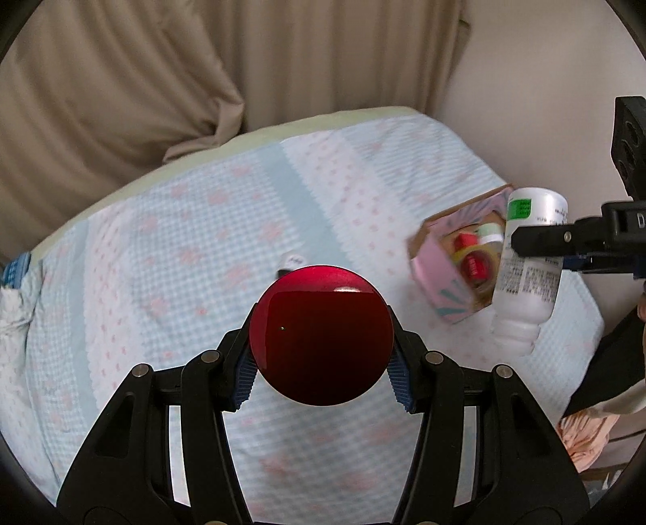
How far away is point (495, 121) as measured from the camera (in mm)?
662

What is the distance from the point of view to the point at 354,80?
2.437 ft

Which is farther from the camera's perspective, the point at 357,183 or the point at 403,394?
the point at 357,183

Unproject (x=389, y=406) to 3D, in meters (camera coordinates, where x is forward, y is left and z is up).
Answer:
(0.312, -0.100, -0.237)

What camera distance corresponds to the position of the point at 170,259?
0.429 metres

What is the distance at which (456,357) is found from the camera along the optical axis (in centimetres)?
35.3

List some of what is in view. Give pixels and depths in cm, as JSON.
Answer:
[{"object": "bed", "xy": [182, 250], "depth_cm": 44.1}]

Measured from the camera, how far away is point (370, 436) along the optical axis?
0.285 metres

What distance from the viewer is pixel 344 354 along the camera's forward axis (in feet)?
0.290

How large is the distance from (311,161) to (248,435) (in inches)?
23.06

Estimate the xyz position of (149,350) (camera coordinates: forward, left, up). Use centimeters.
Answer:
(33.0, 30.4, -17.7)

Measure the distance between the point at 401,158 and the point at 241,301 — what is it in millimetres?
527

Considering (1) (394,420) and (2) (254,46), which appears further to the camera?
(2) (254,46)

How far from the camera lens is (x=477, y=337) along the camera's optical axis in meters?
0.368

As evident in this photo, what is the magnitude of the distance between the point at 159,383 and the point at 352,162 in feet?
1.984

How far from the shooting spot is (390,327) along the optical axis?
9.1cm

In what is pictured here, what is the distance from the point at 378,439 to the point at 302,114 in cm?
89.7

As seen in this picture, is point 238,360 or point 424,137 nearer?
point 238,360
